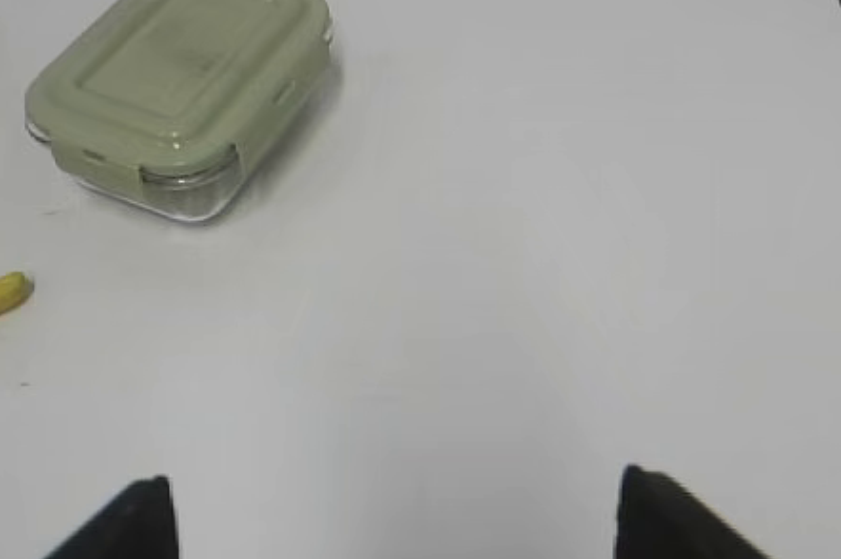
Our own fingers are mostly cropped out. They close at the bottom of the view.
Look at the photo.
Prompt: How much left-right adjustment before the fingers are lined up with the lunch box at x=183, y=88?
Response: Estimate: 9 cm to the left.

